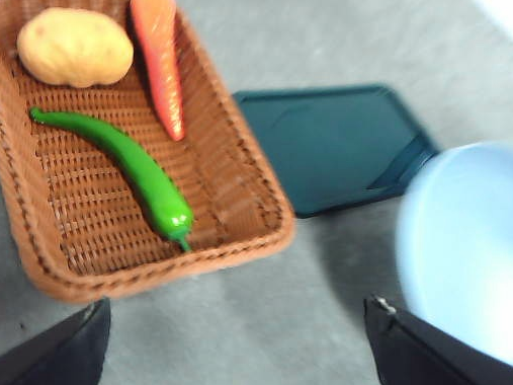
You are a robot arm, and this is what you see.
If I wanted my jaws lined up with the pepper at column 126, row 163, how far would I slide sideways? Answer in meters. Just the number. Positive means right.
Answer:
-0.089
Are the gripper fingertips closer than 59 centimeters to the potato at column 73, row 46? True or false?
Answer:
true
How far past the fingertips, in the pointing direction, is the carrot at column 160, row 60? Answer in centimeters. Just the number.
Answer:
31.8
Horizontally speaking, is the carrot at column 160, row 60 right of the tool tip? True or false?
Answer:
false
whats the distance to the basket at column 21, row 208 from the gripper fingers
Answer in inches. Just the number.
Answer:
8.1
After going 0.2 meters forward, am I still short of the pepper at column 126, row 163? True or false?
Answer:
true
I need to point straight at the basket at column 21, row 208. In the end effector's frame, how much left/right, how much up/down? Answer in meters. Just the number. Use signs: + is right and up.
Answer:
[-0.134, -0.022]
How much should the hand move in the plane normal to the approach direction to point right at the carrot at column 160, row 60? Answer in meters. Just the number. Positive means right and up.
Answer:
[-0.071, 0.060]
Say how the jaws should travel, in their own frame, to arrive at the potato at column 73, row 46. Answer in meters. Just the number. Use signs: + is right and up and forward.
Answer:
[-0.133, 0.072, 0.278]
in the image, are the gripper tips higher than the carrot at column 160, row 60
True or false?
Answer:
false
